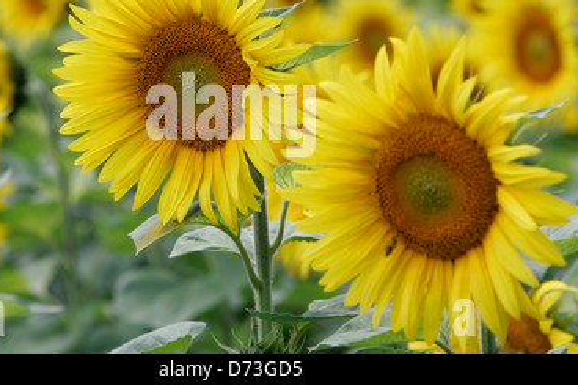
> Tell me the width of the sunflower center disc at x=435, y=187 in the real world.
0.086 m.
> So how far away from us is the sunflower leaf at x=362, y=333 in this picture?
1.017 m.
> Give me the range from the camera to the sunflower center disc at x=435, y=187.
1.007 m.
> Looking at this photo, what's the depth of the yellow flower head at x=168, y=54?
1.024 m.
